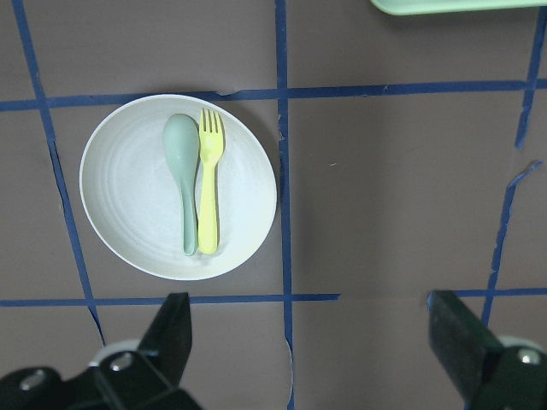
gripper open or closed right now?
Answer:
The gripper is open.
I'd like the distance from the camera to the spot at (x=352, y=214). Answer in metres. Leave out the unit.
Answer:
0.435
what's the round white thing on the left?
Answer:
A plate or shallow bowl.
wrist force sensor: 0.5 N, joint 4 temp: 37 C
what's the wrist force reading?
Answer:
0.5 N
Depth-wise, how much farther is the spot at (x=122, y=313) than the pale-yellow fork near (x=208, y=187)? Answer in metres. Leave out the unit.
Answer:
0.074
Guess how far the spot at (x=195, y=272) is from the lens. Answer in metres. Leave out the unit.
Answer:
0.441
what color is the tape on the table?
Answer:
The tape is dark blue.
